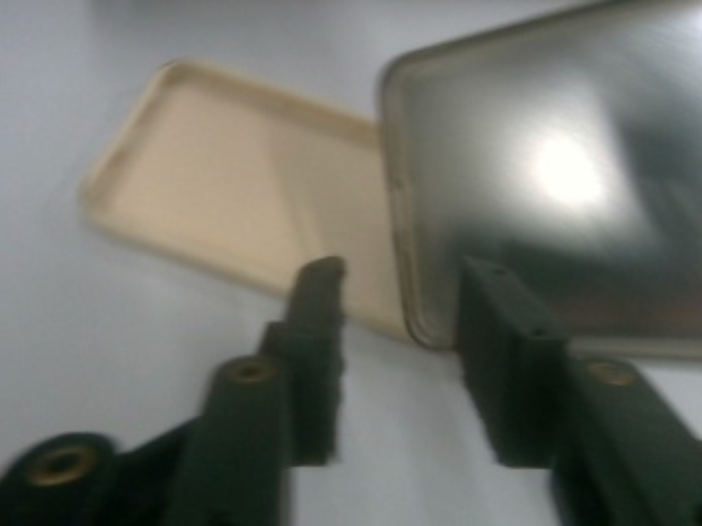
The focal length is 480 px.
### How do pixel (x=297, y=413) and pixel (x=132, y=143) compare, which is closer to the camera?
pixel (x=297, y=413)

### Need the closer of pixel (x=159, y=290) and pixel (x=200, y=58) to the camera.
pixel (x=159, y=290)

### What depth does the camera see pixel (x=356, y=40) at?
22.5cm

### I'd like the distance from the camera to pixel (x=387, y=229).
18.8cm

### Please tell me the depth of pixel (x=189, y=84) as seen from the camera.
19.8cm

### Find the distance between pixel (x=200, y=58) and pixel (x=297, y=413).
18.1cm

